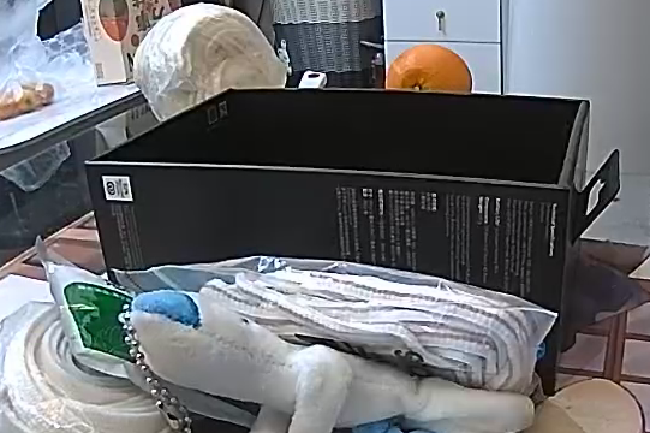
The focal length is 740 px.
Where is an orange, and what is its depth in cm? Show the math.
Location: (428, 65)
Edge pixels: (389, 65), (470, 70)
Size in the image = √((470 − 389)² + (70 − 65)²) = 81 px
Actual size ≈ 6.0 cm
Distance = focal length × actual size ÷ size in the image = 740 × 6.0 ÷ 81 = 54.8 cm
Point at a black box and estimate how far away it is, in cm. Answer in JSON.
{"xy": [475, 190], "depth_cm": 22.1}
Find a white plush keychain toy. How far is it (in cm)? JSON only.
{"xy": [308, 391], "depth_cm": 19.1}
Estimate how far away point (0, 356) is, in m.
0.173
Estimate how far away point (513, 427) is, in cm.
20.4
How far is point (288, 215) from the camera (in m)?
0.244
